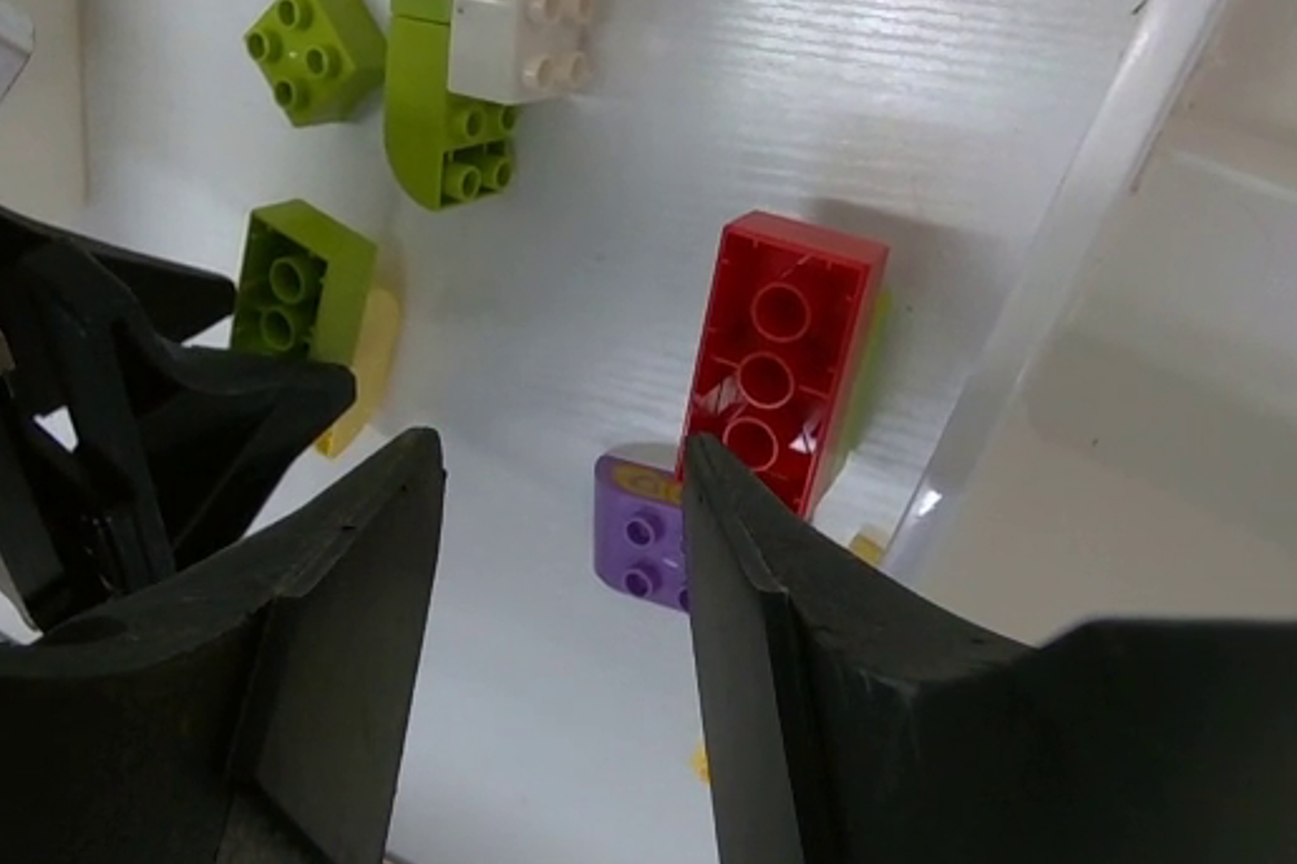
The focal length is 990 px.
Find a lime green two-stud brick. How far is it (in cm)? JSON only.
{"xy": [308, 265], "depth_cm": 27.5}
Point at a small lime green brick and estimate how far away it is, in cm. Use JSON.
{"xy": [313, 44], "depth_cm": 27.7}
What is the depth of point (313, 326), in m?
0.28
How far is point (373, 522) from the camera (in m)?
0.11
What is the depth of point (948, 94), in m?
0.22
